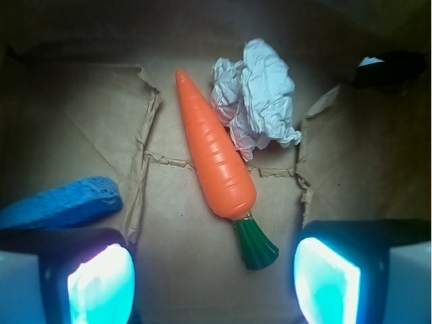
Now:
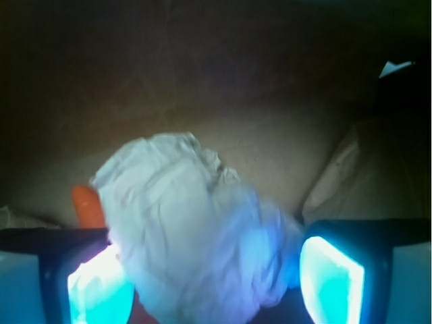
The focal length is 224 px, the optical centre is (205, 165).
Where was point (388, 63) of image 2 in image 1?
[367, 57]
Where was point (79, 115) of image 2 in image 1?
[190, 30]
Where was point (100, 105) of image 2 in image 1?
[205, 29]
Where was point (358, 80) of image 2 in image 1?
[347, 63]
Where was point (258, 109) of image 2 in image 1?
[290, 63]
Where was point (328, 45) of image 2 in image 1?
[337, 37]
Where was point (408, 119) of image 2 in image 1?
[369, 93]
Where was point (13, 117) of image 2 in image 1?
[148, 17]
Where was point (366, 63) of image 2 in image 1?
[354, 54]
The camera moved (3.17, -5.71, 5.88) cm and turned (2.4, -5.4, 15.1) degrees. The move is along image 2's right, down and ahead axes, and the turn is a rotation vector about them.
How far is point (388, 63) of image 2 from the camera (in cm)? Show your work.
In image 1: (367, 57)
Lens distortion: too large to triangulate
Estimated depth: about 7.8 cm
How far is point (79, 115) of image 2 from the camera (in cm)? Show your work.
In image 1: (190, 30)
Lens distortion: small
Without the rotation = (190, 30) rotated by (-2.4, 5.4, -15.1) degrees = (179, 49)
Parallax in x = 179 - 79 = 100 px
Pixels from centre = 179 - 205 = -26 px
Depth = (focal length * move right - pixels from centre * move ahead) / parallax = (224 * 3.17 - (-26) * 5.88) / 100 = (710.08 - (-152.88)) / 100 = 862.96 / 100 = 8.6 cm
